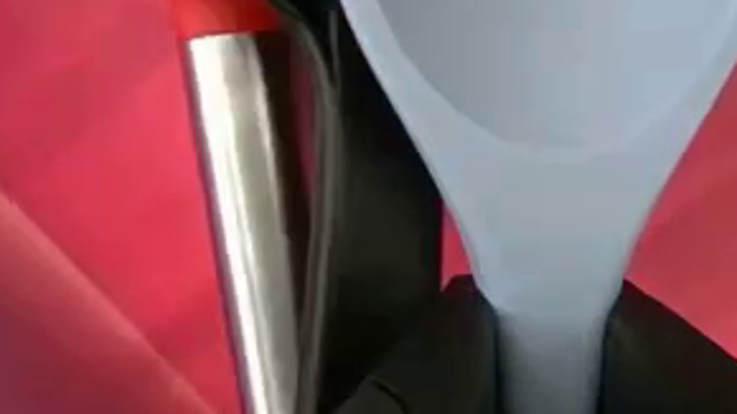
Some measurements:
What's the depth of point <593, 49> in this frame? Measure in centimeters.
8.4 centimeters
What's the depth of point <397, 316> in this frame? Measure in centimeters.
10.7 centimeters
What's the depth of point <204, 8> in this frame? Measure in centimeters.
11.2 centimeters
What's the depth of point <31, 379> in this frame? Measure in centimeters.
16.2 centimeters
What's the depth of point <601, 232> in this frame? Measure in centimeters.
8.7 centimeters
